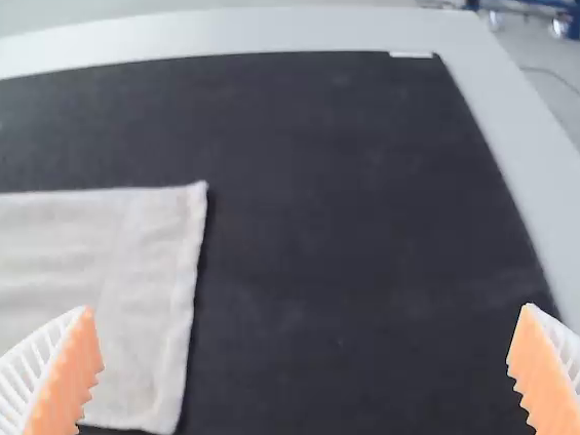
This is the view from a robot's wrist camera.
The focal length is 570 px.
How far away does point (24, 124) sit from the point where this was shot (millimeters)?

About 685mm

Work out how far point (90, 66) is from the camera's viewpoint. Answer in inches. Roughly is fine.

About 32in

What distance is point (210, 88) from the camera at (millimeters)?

About 724mm

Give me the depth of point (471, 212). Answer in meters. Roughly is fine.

About 0.53m

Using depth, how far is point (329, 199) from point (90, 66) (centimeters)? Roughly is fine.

About 49cm

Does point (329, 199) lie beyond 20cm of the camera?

Yes

